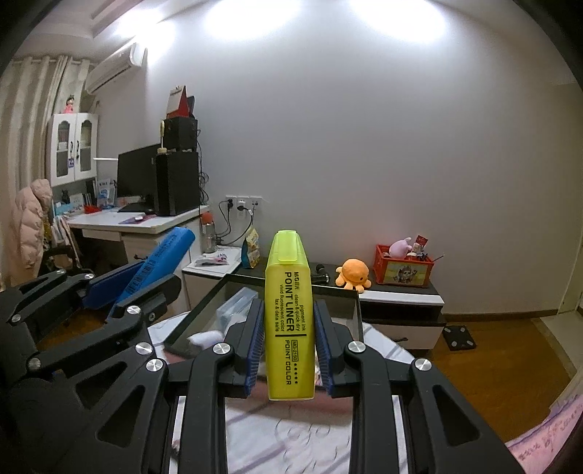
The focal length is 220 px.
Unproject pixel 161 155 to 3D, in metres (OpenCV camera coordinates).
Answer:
(-0.685, -0.516, 1.015)

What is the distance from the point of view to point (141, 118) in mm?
1305

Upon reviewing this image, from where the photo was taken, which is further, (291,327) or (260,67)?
(260,67)

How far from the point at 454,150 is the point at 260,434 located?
5.147ft

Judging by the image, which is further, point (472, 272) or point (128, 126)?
point (128, 126)

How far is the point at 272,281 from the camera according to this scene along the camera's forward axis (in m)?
0.117

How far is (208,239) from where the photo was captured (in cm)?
136.8

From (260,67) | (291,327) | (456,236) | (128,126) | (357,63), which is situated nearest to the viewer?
(291,327)

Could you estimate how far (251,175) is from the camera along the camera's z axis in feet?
4.304

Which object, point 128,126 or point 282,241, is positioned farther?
point 128,126

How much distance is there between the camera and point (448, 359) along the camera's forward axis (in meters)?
1.003

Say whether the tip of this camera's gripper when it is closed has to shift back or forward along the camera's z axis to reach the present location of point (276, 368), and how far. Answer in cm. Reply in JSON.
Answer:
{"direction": "back", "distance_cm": 3.9}

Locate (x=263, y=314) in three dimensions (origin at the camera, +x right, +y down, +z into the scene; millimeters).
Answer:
(-11, 31, 104)

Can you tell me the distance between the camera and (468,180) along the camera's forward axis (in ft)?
3.389

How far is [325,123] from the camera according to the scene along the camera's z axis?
44.22 inches

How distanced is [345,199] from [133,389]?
131.1 cm

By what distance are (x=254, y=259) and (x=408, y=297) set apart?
2.953ft

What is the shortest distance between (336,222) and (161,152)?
109.5 centimetres

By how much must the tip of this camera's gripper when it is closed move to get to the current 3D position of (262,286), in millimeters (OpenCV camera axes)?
(-51, 36, 324)

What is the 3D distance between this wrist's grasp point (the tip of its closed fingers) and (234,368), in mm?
63

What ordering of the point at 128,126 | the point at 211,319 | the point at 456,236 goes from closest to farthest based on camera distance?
the point at 211,319, the point at 456,236, the point at 128,126

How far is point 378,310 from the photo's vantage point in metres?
1.056

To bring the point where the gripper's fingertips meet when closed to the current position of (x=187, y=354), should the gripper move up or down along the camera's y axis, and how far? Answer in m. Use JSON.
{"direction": "down", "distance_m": 0.100}

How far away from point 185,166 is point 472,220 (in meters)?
1.847

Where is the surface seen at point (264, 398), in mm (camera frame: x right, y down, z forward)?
(-30, 194, 248)

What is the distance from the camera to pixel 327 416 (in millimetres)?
226

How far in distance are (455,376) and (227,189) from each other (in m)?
1.838
